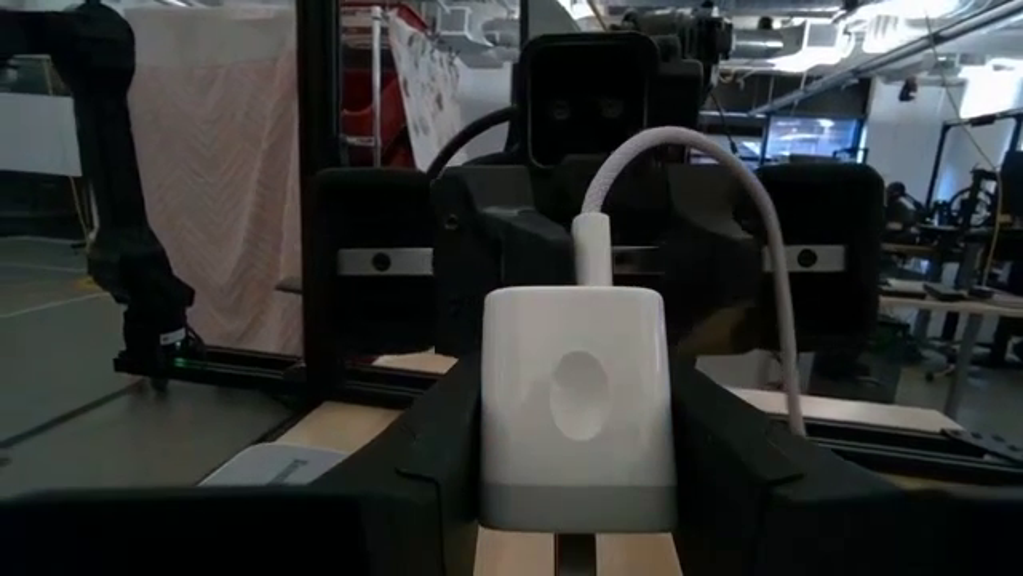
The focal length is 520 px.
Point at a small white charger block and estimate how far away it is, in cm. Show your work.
Pixel: (577, 456)
Opposite edges: (579, 287), (579, 532)
Size in the image = 532 - 287 = 245 px
Actual size ≈ 3.9 cm
Depth = focal length * actual size / size in the image = 520 * 3.9 / 245 = 8.3 cm
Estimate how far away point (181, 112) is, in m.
2.109
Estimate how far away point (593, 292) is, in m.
0.086
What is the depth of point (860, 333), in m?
0.176
